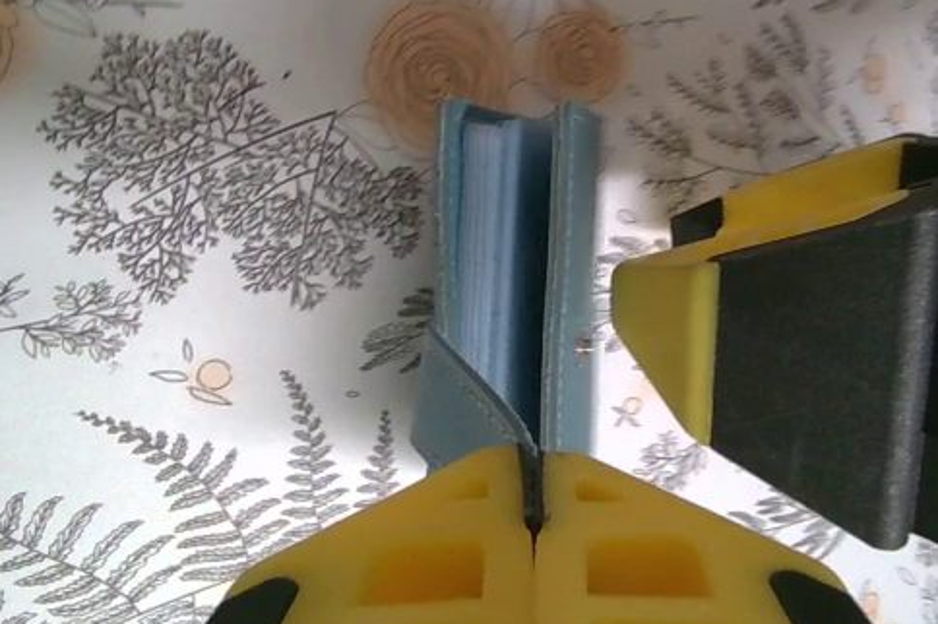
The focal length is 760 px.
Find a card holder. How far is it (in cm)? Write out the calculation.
Position in the image: (504, 373)
Edge pixels: (434, 284), (591, 289)
Apparent span = √((591 − 434)² + (289 − 284)²) = 157 px
True span ≈ 3.0 cm
Depth = focal length × true span ÷ apparent span = 760 × 3.0 ÷ 157 = 14.5 cm
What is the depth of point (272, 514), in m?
0.184
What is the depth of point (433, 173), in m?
0.195
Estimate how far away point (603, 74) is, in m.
0.216
